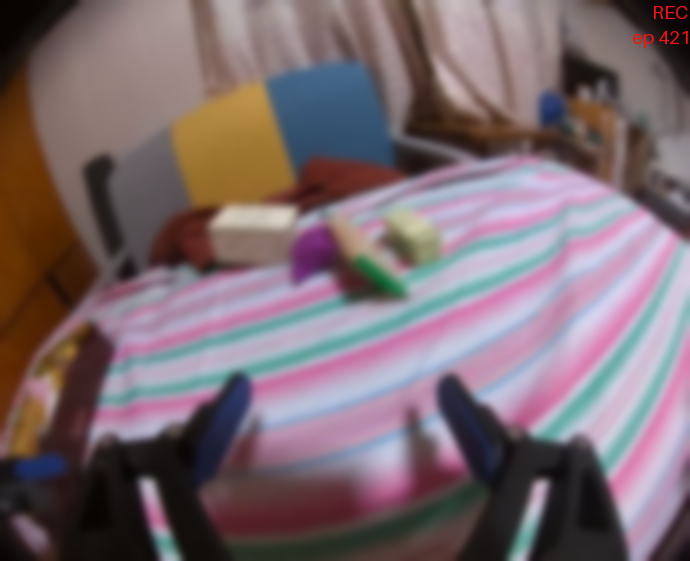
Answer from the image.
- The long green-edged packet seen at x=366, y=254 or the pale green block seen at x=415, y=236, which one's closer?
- The nearer one is the long green-edged packet.
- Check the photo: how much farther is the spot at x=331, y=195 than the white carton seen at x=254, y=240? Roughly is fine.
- Roughly 11 cm farther from the camera.
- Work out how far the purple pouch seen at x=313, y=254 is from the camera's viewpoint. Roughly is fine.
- Around 26 cm.
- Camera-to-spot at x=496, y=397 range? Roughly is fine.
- Depth: 13 cm.
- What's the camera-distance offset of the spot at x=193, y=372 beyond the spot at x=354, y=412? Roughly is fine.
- 5 cm, approximately.
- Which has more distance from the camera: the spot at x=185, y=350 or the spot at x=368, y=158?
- the spot at x=368, y=158
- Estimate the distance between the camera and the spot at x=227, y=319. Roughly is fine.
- Approximately 24 cm.
